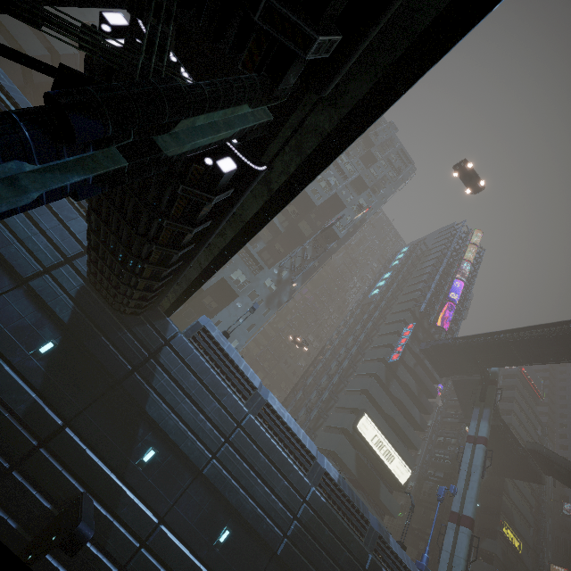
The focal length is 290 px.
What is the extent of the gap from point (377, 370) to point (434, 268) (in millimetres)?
27357

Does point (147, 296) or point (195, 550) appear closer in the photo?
point (147, 296)

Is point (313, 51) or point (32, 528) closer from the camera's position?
point (313, 51)

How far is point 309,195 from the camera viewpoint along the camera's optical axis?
138ft

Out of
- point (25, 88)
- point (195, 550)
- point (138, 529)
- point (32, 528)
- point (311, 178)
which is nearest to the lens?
point (311, 178)

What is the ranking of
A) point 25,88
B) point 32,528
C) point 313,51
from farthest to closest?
point 25,88, point 32,528, point 313,51

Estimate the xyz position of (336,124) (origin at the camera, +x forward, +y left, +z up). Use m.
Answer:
(4.79, -0.86, 2.70)

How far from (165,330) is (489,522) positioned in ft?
181

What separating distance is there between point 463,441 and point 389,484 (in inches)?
750

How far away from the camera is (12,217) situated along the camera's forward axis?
1301cm

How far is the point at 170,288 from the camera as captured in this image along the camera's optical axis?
1183 cm

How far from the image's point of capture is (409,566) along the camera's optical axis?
19.8 meters

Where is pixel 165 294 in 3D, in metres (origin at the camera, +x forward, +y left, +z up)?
(12.53, 5.27, -0.41)

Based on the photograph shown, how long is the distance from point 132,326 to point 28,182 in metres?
12.9

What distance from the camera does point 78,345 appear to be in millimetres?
13086

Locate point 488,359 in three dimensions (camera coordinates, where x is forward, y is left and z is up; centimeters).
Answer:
(3884, -2762, -1014)

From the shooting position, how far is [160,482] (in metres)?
13.2

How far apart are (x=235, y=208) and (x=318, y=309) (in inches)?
2682

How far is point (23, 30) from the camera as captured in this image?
29.7m

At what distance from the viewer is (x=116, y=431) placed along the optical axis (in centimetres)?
1289

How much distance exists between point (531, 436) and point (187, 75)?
75.9 meters

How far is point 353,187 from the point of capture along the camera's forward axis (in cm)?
5616

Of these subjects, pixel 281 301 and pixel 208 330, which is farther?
pixel 281 301
